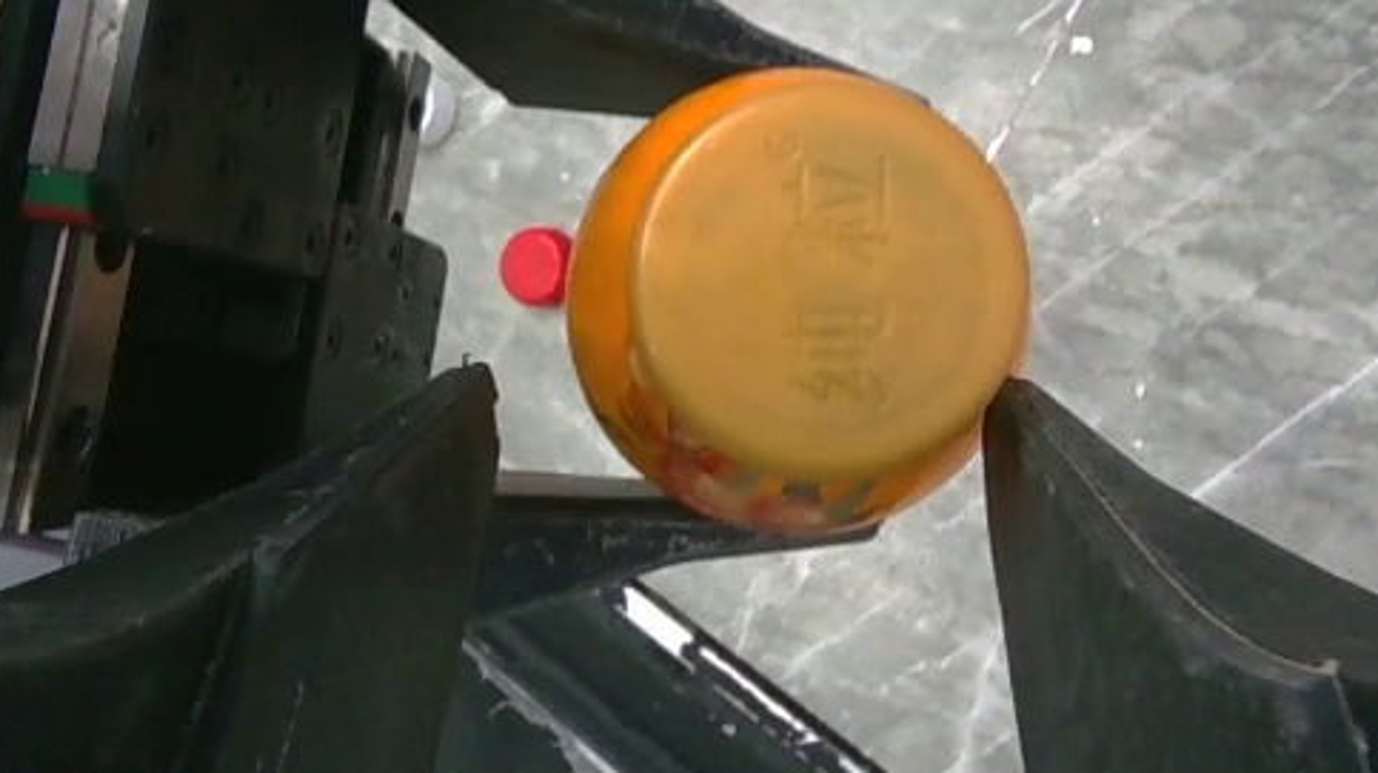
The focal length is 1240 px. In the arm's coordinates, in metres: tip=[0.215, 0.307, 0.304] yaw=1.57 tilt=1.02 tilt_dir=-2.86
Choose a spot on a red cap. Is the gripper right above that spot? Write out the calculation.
Red cap: pixel (534, 258)
Spot straight below the gripper: (733, 394)
Offset right in the image ~ -0.225 m
Offset up in the image ~ 0.041 m
Image right, in the arm's axes = (cos(yaw), sin(yaw)) = (cos(1.57), sin(1.57)) = (0.001, 1.000)
Image up, in the arm's axes = (-sin(yaw), cos(yaw)) = (-1.000, 0.001)
Move = offset right * image right + offset up * image up = -0.225 * (0.001, 1.000) + 0.041 * (-1.000, 0.001) = (-0.041, -0.225) m
New position = tip + move = (0.215, 0.307) + (-0.041, -0.225) = (0.174, 0.082) m
Length of the move = sqrt((-0.041)**2 + (-0.225)**2) = 0.229 m
Lined up (within 0.02 m)? 0.229 >= 0.02, so no
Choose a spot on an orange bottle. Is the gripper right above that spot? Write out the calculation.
Orange bottle: pixel (797, 289)
Spot straight below the gripper: (733, 394)
Offset right in the image ~ 0.017 m
Offset up in the image ~ 0.011 m
Image right, in the arm's axes = (cos(yaw), sin(yaw)) = (cos(1.57), sin(1.57)) = (0.001, 1.000)
Image up, in the arm's axes = (-sin(yaw), cos(yaw)) = (-1.000, 0.001)
Move = offset right * image right + offset up * image up = 0.017 * (0.001, 1.000) + 0.011 * (-1.000, 0.001) = (-0.011, 0.017) m
New position = tip + move = (0.215, 0.307) + (-0.011, 0.017) = (0.204, 0.324) m
Length of the move = sqrt((-0.011)**2 + 0.017**2) = 0.02025 m
Lined up (within 0.02 m)? 0.02025 >= 0.02, so no
